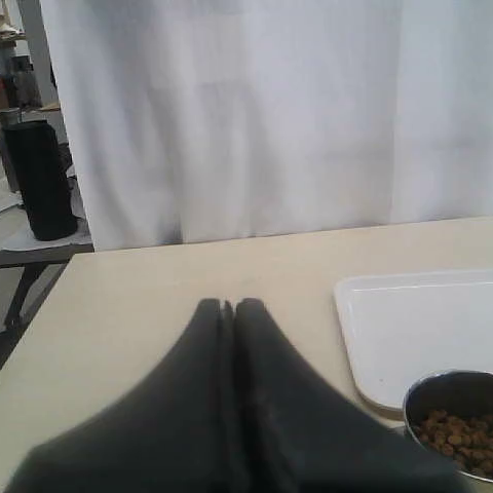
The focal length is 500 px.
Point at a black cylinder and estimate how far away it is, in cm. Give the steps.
Location: (41, 180)
Endpoints: (23, 122), (58, 239)
Size in pixels = √((58 − 23)² + (239 − 122)²) = 122 px
Real size ≈ 20.2 cm
Distance from the camera = focal length × real size ÷ size in pixels = 500 × 20.2 ÷ 122 = 82.8 cm
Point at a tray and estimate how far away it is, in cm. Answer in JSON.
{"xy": [454, 325], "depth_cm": 51.7}
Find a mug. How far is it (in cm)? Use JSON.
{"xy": [485, 394], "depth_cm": 35.2}
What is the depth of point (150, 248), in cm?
77.3
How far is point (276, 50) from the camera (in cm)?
64.5
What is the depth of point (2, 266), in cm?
87.4
